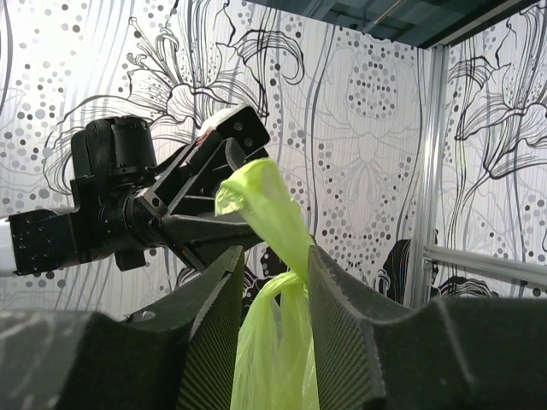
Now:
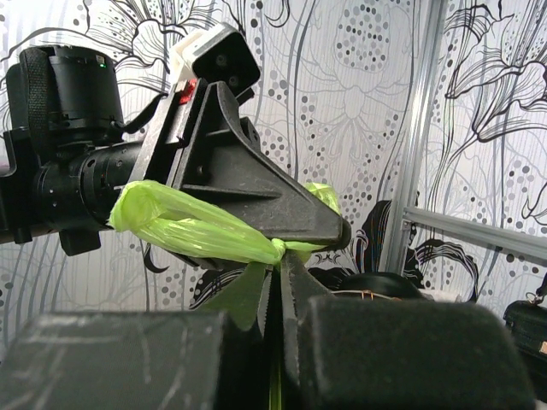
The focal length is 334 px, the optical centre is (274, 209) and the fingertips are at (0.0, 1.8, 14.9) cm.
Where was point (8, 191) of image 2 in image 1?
[77, 223]
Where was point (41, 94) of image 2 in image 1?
[105, 151]
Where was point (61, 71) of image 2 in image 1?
[118, 134]
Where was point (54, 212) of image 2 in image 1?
[108, 237]
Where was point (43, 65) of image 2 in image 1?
[108, 131]
